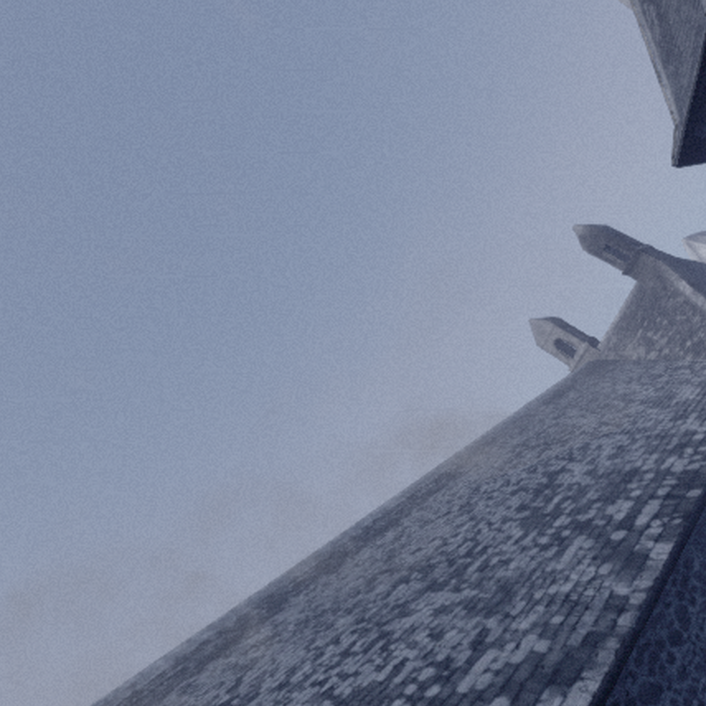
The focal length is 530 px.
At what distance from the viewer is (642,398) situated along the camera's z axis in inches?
689

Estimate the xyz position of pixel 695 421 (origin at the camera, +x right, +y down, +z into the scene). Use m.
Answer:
(9.43, 1.89, 13.73)

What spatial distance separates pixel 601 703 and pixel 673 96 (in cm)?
1159

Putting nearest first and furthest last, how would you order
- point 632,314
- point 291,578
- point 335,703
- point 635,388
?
1. point 335,703
2. point 291,578
3. point 635,388
4. point 632,314

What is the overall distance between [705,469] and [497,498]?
16.3 ft

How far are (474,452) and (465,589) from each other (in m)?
9.48

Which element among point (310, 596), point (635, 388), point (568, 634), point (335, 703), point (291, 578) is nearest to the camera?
point (568, 634)

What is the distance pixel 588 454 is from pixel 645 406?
12.7 ft

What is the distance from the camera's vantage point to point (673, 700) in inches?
257

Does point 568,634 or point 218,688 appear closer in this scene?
point 568,634

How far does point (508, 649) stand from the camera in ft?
25.1

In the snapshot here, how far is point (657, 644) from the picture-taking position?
23.5 feet

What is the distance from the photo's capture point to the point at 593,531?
395 inches

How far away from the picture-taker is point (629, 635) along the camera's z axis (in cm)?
695

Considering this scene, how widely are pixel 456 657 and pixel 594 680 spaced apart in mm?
2222

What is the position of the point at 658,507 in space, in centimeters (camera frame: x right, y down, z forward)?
(614, 309, 1001)

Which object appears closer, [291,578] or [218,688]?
[218,688]

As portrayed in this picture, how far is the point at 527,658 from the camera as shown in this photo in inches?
286

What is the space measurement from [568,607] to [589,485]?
4790 millimetres

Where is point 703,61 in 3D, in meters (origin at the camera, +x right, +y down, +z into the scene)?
(6.30, -5.19, 9.11)

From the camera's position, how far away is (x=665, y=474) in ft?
37.1

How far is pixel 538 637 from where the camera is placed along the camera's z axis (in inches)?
300

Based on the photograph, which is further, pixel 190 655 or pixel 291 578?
pixel 291 578
